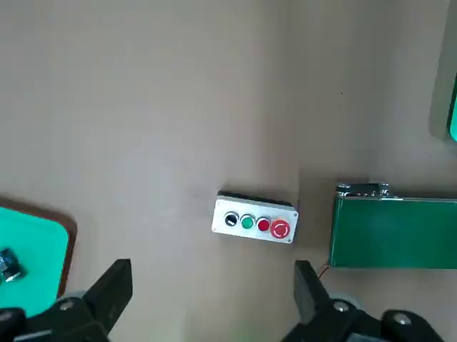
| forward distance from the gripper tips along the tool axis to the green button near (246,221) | 0.392 m |
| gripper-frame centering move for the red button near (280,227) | right 0.102 m, down 0.103 m |
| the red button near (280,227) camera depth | 0.550 m |
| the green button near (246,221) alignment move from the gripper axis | right 0.036 m, down 0.092 m |
